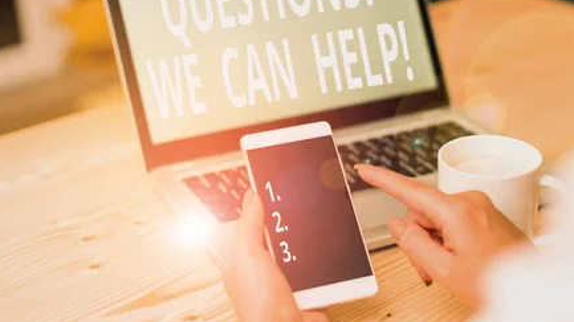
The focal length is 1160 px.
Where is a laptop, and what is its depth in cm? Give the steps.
Pixel: (279, 53)
Opposite edges: (112, 29), (483, 130)
Size in pixels = sqrt((483 - 112)^2 + (130 - 29)^2) = 385 px
Physical size: about 34.0 cm
Depth = focal length * physical size / size in pixels = 1160 * 34.0 / 385 = 102.4 cm
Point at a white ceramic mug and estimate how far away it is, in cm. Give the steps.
Pixel: (499, 175)
Opposite edges: (442, 146), (550, 239)
Size in pixels = sqrt((550 - 442)^2 + (239 - 146)^2) = 143 px
Physical size: about 10.8 cm
Depth = focal length * physical size / size in pixels = 1160 * 10.8 / 143 = 87.6 cm
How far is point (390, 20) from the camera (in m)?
1.07
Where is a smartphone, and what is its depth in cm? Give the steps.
Pixel: (309, 215)
Opposite edges: (279, 129), (341, 301)
Size in pixels = sqrt((341 - 279)^2 + (301 - 129)^2) = 183 px
Physical size: about 13.2 cm
Depth = focal length * physical size / size in pixels = 1160 * 13.2 / 183 = 83.7 cm
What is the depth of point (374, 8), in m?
1.07
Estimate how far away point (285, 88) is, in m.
1.03
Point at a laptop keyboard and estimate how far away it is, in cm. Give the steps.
Pixel: (363, 151)
Opposite edges: (199, 196), (469, 133)
Size in pixels = sqrt((469 - 199)^2 + (196 - 133)^2) = 277 px
Physical size: about 23.7 cm
Depth = focal length * physical size / size in pixels = 1160 * 23.7 / 277 = 99.2 cm
